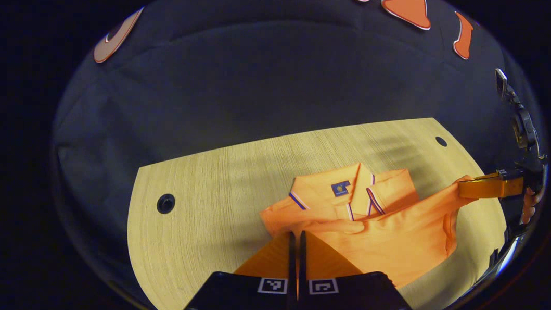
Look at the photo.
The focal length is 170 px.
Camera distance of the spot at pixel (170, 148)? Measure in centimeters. ~37.0 cm
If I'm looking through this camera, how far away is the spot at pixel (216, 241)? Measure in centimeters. ~23.8 cm
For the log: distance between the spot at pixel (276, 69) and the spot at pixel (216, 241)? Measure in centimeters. ~35.7 cm
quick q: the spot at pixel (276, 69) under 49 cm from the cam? yes
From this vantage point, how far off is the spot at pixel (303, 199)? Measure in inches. ~11.1 in
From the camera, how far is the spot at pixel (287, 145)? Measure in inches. ~15.4 in
